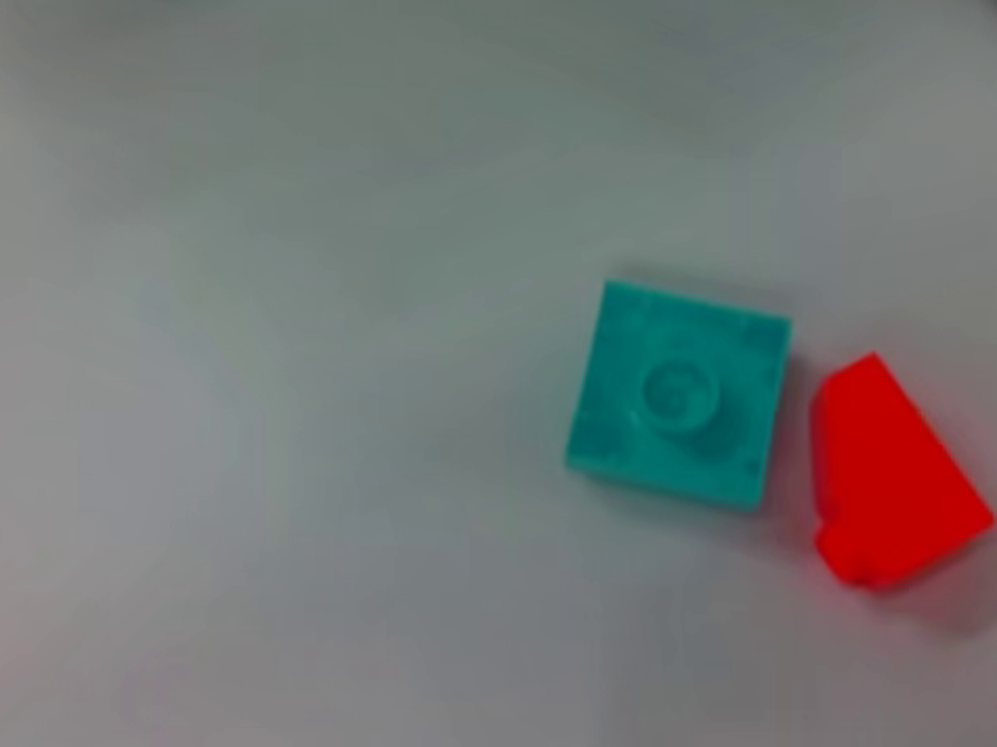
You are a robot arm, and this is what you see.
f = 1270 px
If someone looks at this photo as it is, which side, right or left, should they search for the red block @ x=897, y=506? Right.
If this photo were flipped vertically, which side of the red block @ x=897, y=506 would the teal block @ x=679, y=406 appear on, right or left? Left.
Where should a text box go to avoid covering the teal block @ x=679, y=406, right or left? Left.
